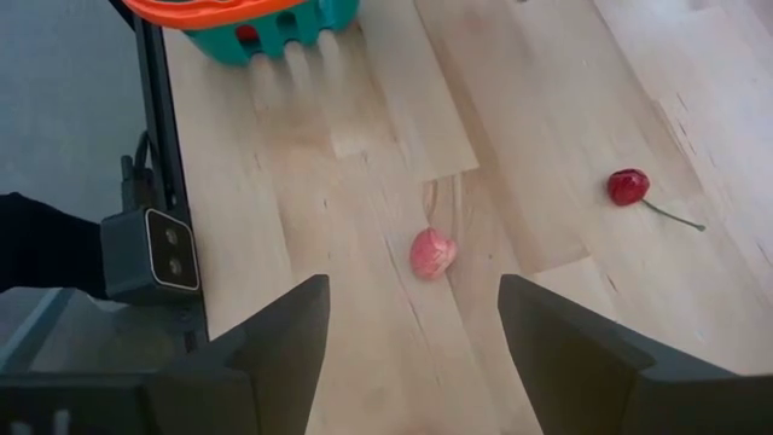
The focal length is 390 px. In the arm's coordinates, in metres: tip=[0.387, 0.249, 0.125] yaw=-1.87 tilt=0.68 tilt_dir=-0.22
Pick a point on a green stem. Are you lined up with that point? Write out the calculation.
Green stem: pixel (698, 227)
Spot straight below the gripper: (416, 318)
Gap right in the picture ≈ 0.187 m
Gap up in the picture ≈ 0.056 m
Picture right, in the arm's axes = (cos(yaw), sin(yaw)) = (cos(-1.87), sin(-1.87)) = (-0.295, -0.956)
Picture up, in the arm's axes = (-sin(yaw), cos(yaw)) = (0.956, -0.295)
Move = gap right × picture right + gap up × picture up = 0.187 × (-0.295, -0.956) + 0.056 × (0.956, -0.295) = (-0.002, -0.195) m
Target = tip + move = (0.387, 0.249) + (-0.002, -0.195) = (0.385, 0.054) m
Length of the move = √((-0.002)² + (-0.195)²) = 0.195 m
Lined up (within 0.02 m)? 0.195 ≥ 0.02, so no
